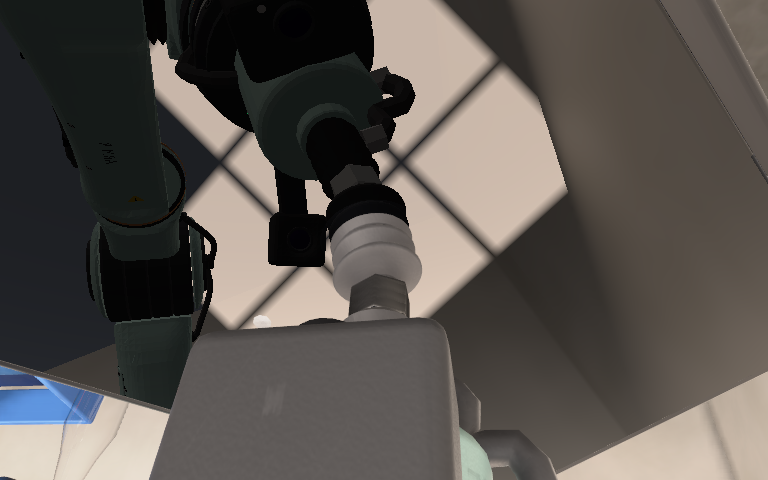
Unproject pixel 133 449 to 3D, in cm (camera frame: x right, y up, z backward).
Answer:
(-93.6, -78.3, -213.7)

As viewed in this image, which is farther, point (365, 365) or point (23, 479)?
point (23, 479)

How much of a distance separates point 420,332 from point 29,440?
2691 mm

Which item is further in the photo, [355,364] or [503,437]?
[503,437]

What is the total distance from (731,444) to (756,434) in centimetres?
19.1

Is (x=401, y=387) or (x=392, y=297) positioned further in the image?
(x=392, y=297)

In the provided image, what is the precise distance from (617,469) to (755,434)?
1.362ft

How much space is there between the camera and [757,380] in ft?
5.104

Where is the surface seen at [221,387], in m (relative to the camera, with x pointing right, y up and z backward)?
(-0.018, -0.016, -0.064)

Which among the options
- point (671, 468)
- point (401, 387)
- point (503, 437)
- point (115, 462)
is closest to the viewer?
point (401, 387)

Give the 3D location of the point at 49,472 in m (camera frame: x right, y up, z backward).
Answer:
(-1.243, -0.864, -2.125)

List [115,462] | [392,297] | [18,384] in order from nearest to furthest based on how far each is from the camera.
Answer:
1. [392,297]
2. [18,384]
3. [115,462]

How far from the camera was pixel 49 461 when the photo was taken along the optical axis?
215.7 centimetres

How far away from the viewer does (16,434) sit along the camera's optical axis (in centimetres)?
226.4

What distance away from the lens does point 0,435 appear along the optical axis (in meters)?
2.273

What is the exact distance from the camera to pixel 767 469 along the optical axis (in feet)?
5.022

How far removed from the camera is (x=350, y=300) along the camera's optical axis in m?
0.119

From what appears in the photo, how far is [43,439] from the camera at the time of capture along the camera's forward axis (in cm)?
222.9

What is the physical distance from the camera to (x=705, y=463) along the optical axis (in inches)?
70.38

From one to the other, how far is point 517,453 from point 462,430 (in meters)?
0.012

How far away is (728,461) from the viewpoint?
177.8cm

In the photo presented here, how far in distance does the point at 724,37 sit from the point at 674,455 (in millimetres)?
2042
